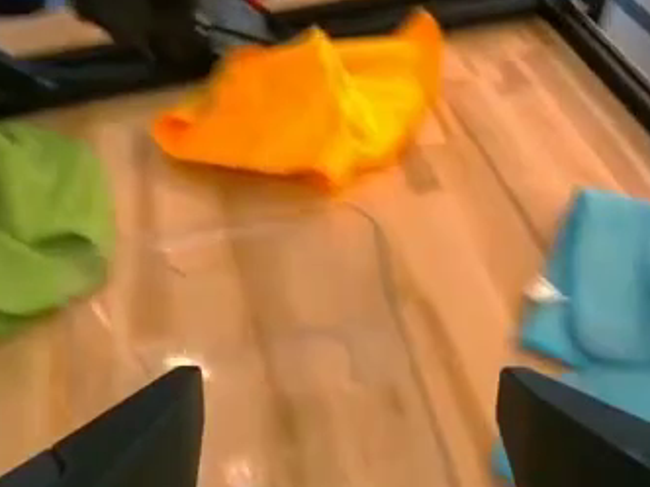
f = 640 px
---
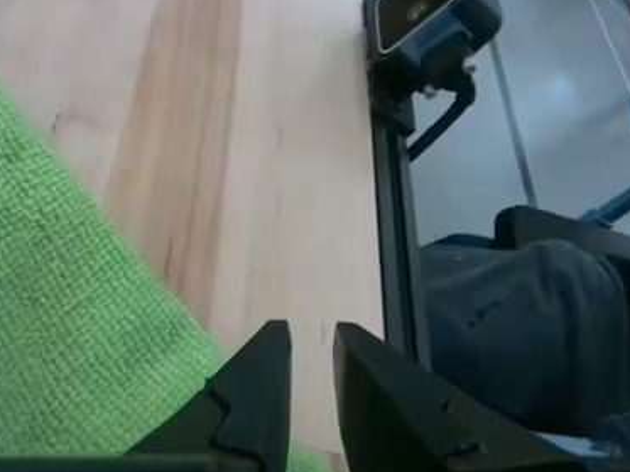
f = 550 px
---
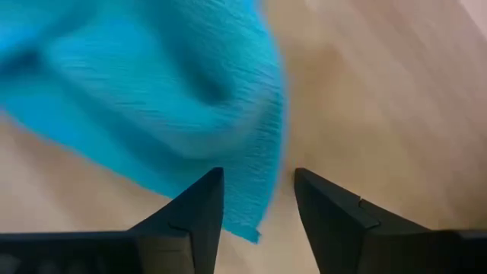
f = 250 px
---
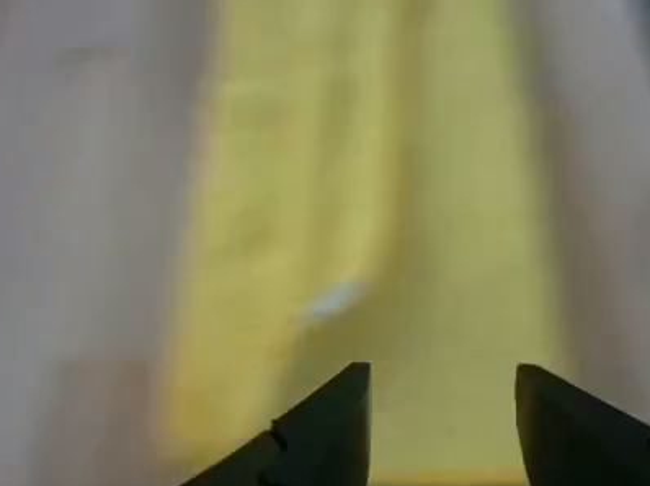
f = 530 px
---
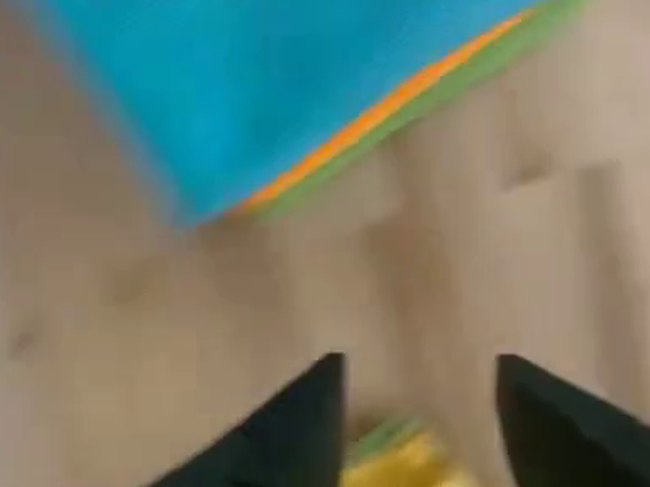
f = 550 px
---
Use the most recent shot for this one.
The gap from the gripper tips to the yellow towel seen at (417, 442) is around 4.4 inches.
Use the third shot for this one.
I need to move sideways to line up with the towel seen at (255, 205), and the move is 0.2 inches left.
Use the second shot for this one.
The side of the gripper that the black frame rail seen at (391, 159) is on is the right.
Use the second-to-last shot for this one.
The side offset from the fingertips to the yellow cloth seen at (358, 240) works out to 1.0 inches left.
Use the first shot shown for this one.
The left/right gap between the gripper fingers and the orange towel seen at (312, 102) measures 0.4 inches left.
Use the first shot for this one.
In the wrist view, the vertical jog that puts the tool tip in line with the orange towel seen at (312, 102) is 0.7 inches up.
